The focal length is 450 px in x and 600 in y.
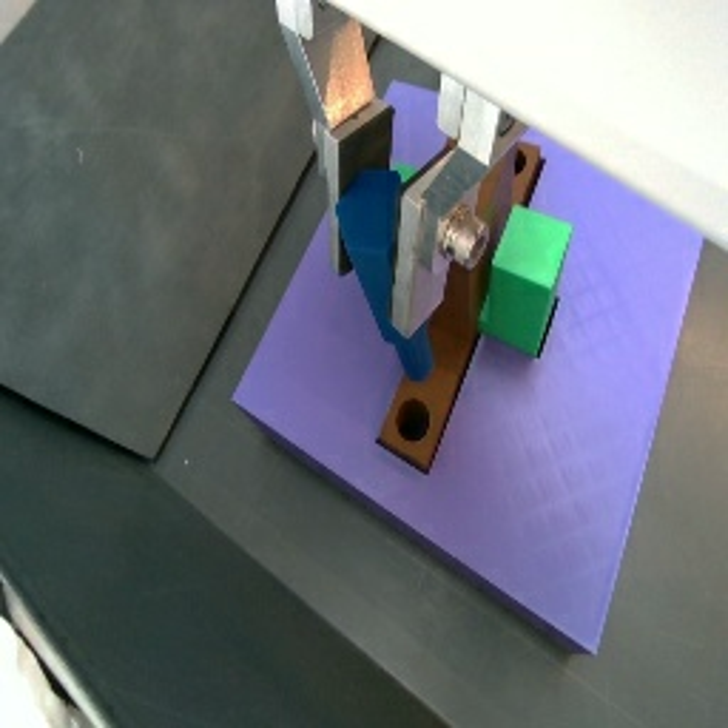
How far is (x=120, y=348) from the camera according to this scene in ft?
1.115

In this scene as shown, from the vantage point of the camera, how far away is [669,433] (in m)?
0.277

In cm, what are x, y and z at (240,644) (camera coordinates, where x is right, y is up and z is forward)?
(-5.9, -10.7, 22.8)

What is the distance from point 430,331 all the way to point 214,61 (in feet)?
0.868

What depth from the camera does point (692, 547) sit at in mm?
255

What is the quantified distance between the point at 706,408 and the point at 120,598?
34.4 cm

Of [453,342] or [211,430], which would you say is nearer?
[453,342]

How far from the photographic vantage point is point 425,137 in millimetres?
330

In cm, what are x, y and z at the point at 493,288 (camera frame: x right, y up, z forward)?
(7.2, 3.1, 23.3)

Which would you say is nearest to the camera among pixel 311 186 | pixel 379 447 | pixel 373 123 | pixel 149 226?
pixel 373 123

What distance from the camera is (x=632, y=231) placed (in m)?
0.268

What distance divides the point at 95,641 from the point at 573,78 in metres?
0.215

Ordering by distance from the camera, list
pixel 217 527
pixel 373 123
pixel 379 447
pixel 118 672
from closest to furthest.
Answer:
pixel 373 123
pixel 118 672
pixel 379 447
pixel 217 527

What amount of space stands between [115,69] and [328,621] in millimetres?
342

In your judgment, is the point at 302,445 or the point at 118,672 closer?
the point at 118,672

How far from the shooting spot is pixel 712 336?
0.290 metres

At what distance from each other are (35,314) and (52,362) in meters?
0.028

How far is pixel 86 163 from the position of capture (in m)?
0.328

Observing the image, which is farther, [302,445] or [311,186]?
[311,186]

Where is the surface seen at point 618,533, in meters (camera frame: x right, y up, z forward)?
(0.130, -0.062, 0.218)

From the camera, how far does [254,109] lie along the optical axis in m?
0.391

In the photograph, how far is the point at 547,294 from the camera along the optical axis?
0.213 m

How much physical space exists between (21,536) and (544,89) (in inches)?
9.88
